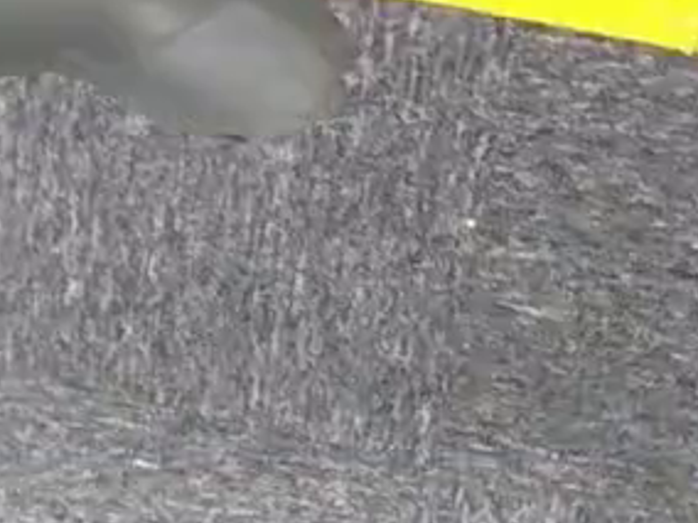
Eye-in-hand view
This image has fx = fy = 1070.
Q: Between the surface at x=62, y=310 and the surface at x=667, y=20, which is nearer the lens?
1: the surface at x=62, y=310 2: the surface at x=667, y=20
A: 2
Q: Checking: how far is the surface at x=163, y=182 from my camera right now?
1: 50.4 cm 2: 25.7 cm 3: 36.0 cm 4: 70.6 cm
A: 4
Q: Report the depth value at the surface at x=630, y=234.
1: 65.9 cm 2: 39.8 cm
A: 1
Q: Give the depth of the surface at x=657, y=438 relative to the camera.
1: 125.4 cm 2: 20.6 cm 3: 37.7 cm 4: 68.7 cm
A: 4
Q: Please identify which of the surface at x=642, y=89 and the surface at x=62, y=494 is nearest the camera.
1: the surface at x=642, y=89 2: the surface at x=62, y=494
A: 1
